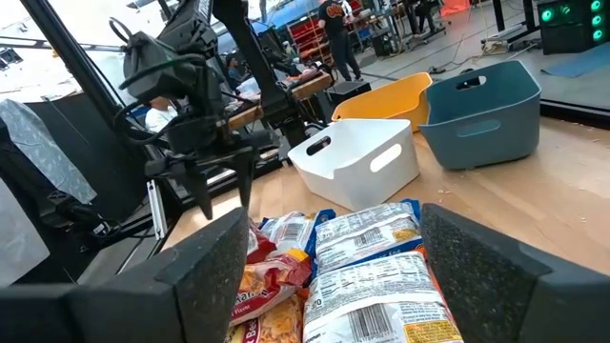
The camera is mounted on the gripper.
Is the pointing axis of your fingers within 0.05 m of the white bin at [355, 161]?
no
You're trying to reach the teal bin at [481, 129]. Move left or right?
right
To get the orange-silver Maruchan packet at [276, 328] straight ahead of the gripper, up or down in its camera view?
down
how far left or right do the fingers have to go to be in line with the orange-silver Maruchan packet at [276, 328]
left by 0.03 m
distance camera the orange-silver Maruchan packet at [276, 328]
0.26 m
